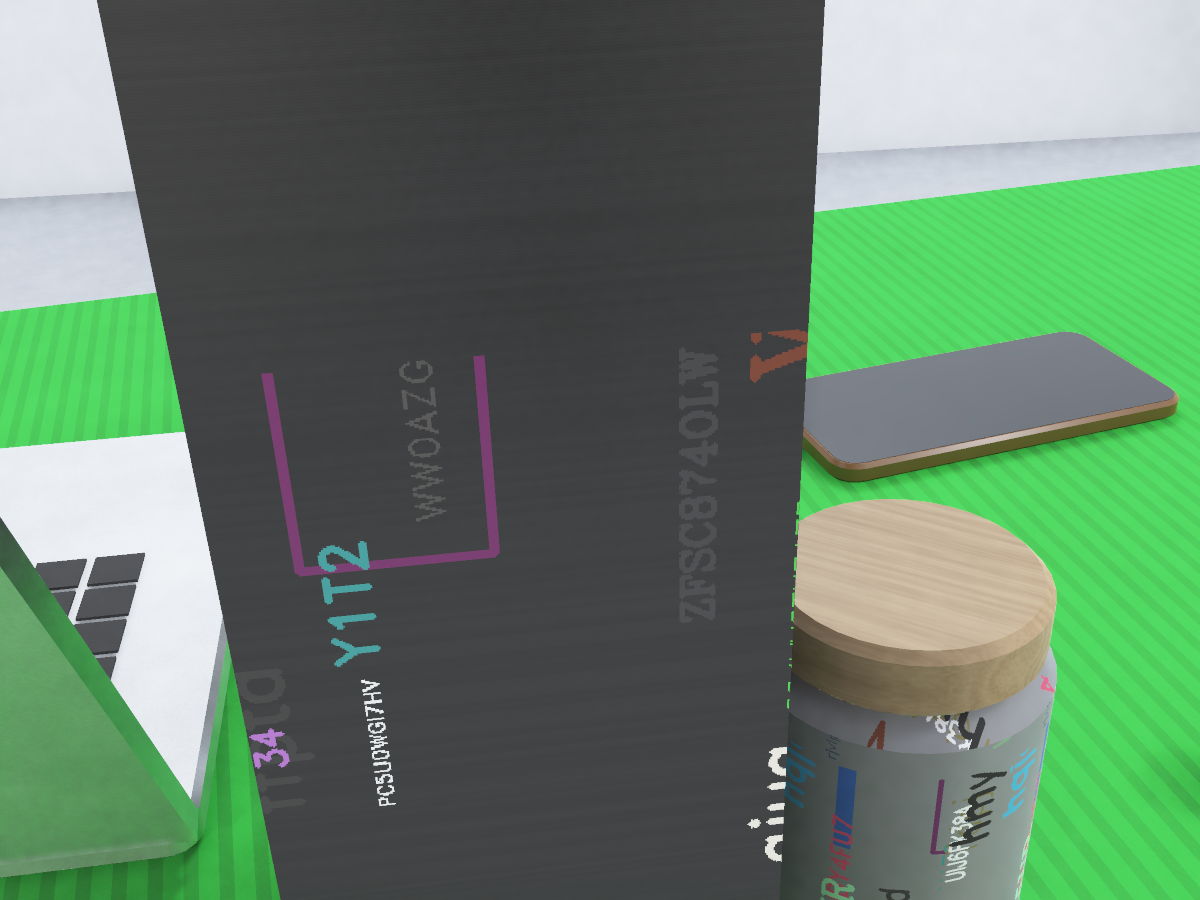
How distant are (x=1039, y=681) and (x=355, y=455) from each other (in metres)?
0.18

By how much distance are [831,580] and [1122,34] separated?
10.707ft

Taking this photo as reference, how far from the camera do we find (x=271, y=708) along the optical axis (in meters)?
0.13

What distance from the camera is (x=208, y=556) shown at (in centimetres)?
45.1

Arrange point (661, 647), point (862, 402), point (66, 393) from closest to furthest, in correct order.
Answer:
point (661, 647)
point (862, 402)
point (66, 393)

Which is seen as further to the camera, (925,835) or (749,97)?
(925,835)

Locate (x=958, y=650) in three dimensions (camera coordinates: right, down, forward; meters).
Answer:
(0.063, 0.035, 0.238)

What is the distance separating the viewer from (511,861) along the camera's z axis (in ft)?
0.48

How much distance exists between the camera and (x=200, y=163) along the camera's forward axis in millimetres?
105

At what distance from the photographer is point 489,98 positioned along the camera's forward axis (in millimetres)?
106

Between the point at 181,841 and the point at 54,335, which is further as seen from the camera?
the point at 54,335

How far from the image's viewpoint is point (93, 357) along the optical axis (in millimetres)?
622

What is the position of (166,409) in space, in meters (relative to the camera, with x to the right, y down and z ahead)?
(-0.185, -0.017, 0.574)

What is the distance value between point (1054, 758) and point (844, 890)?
0.13 metres

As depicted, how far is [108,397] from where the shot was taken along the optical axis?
0.58 m

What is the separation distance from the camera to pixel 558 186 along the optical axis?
11.0 cm

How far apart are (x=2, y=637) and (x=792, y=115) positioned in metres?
0.19
